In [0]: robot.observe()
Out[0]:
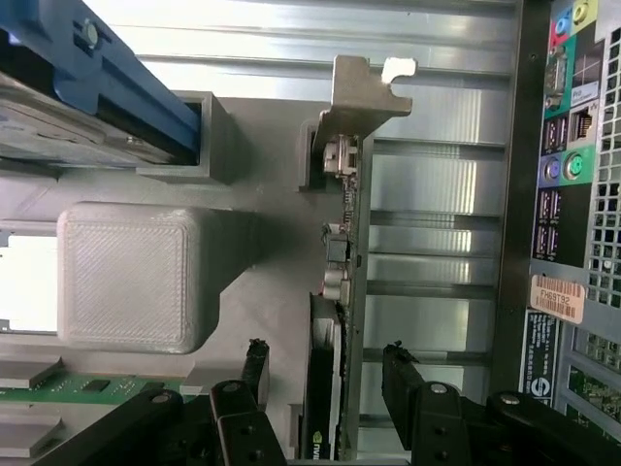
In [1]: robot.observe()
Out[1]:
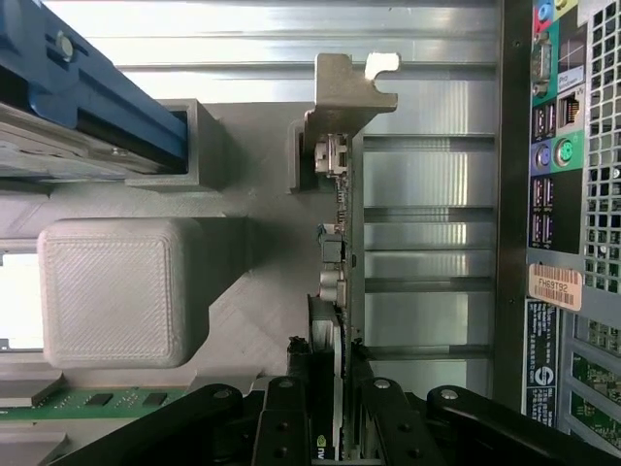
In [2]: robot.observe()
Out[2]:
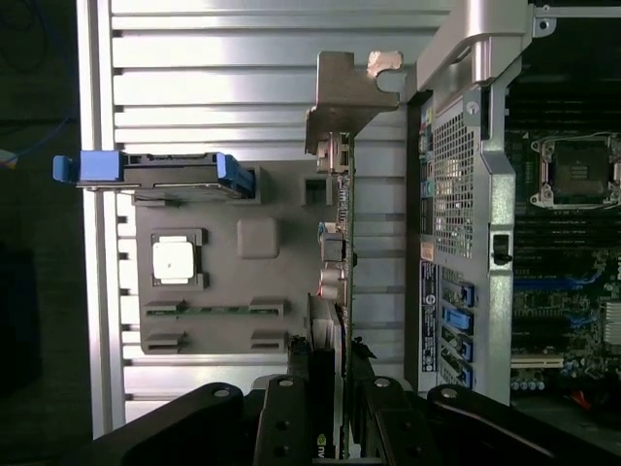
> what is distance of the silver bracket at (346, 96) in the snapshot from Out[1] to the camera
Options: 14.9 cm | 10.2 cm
10.2 cm
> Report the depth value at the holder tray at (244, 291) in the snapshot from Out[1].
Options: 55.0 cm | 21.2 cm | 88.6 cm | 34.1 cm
21.2 cm
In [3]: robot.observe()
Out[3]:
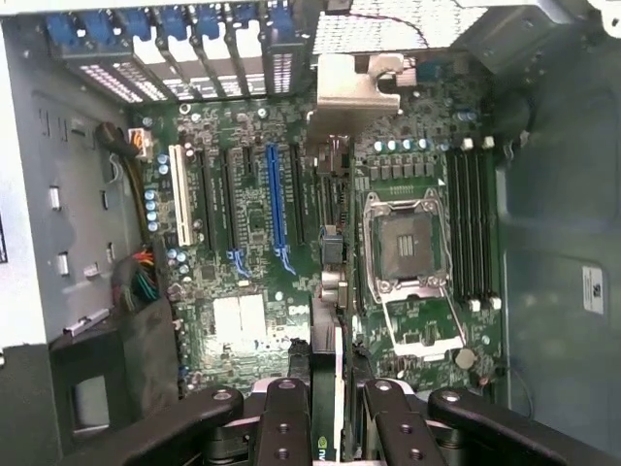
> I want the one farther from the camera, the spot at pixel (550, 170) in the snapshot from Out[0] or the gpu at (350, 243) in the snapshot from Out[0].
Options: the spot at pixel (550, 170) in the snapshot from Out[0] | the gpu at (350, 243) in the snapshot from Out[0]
the spot at pixel (550, 170) in the snapshot from Out[0]
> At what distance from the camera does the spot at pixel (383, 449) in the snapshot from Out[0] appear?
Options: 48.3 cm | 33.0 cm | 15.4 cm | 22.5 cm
22.5 cm
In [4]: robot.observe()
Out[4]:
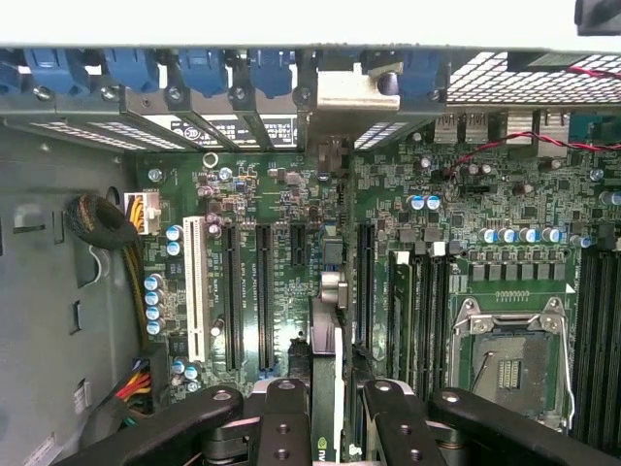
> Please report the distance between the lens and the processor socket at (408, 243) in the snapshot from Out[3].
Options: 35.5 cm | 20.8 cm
35.5 cm
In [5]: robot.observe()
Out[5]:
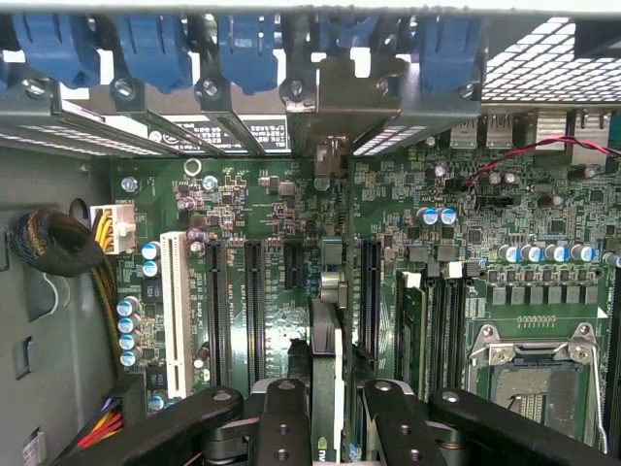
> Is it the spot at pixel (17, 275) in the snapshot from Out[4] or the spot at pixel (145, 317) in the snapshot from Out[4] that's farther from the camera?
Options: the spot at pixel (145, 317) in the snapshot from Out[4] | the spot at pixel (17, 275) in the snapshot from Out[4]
the spot at pixel (145, 317) in the snapshot from Out[4]
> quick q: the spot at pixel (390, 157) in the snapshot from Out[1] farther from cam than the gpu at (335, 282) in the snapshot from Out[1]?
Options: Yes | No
Yes
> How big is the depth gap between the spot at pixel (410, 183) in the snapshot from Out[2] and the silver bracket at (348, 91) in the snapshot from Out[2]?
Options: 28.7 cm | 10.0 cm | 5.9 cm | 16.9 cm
28.7 cm
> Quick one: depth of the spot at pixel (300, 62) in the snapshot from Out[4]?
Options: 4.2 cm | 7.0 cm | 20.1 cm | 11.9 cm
11.9 cm
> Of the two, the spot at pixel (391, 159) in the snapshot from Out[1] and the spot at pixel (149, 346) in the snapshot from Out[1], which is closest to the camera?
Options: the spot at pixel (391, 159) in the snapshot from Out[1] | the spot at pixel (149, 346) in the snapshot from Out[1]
the spot at pixel (149, 346) in the snapshot from Out[1]
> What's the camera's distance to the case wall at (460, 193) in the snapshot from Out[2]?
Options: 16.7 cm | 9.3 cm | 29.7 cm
29.7 cm
